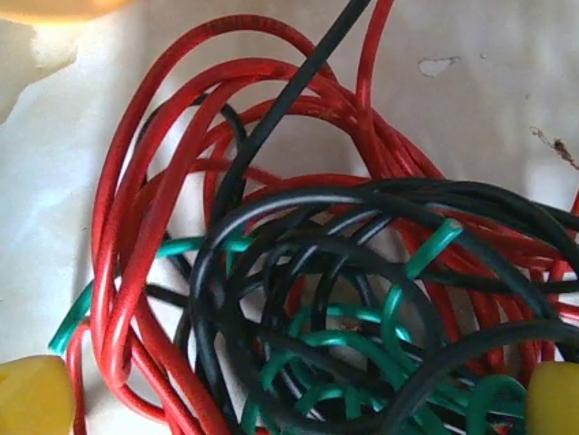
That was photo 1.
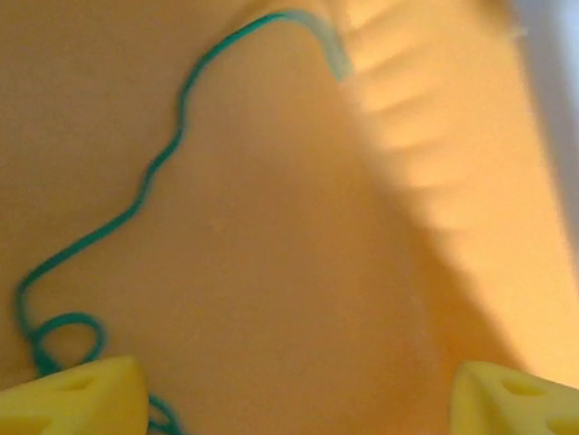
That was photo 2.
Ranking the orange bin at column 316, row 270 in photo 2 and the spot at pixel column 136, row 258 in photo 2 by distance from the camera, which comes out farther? the orange bin at column 316, row 270 in photo 2
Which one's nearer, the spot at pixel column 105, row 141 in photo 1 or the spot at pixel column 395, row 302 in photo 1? the spot at pixel column 395, row 302 in photo 1
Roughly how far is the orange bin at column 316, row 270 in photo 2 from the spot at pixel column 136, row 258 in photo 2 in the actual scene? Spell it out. six centimetres
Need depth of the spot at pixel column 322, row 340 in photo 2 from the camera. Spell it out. nineteen centimetres
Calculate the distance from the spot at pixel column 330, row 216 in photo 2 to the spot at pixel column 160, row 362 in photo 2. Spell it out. eight centimetres
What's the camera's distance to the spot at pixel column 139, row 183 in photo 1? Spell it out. eleven centimetres
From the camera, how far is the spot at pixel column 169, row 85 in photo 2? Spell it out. seventeen centimetres
